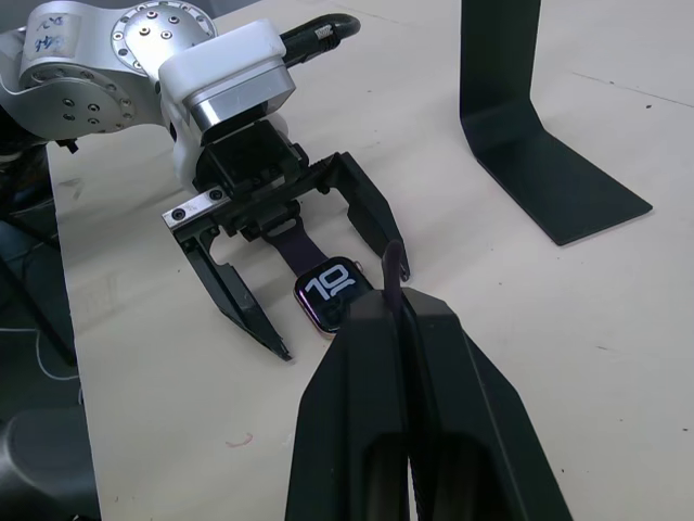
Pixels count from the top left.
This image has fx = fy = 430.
| the watch at (329, 292)–the spot at (178, 283) distance | 9.9 centimetres |
| the watch at (329, 292) camera range | 20.7 centimetres |
| the spot at (667, 90) camera distance | 28.7 centimetres |
| nearer to lens (the spot at (178, 283) / the spot at (261, 151)) | the spot at (261, 151) |
| Distance (the spot at (351, 32), the spot at (593, 253)) | 15.4 centimetres |
